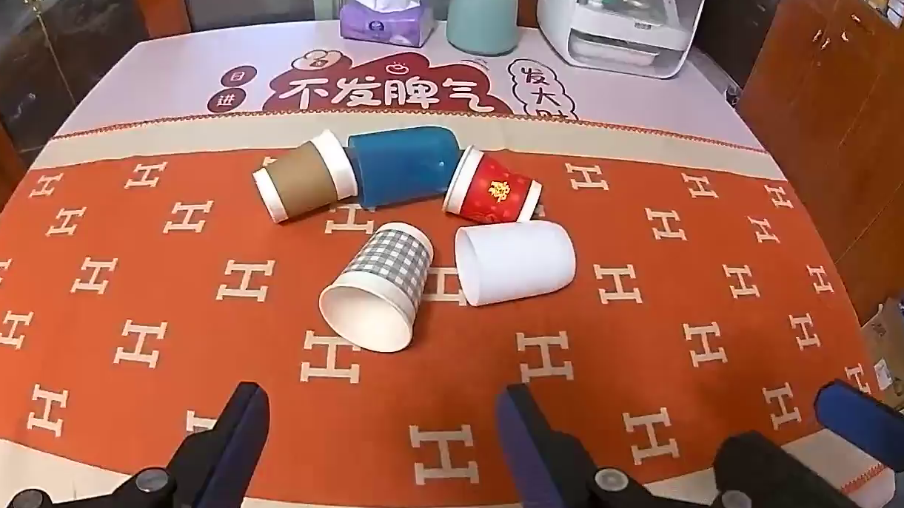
<question>Would you say the white cup at x=505, y=261 is wider than 2.8 centimetres? True or false?</question>
<answer>true</answer>
<question>Can you confirm whether the checkered cup at x=373, y=314 is wider than 9 centimetres? True or false?</question>
<answer>false</answer>
<question>The red cup at x=484, y=191 stays where it is. Does the checkered cup at x=373, y=314 need to move up or down in the image to get there?</question>
<answer>up</answer>
<question>In the picture, does the path from the white cup at x=505, y=261 to the blue cup at x=397, y=164 go down or up?</question>
<answer>up</answer>
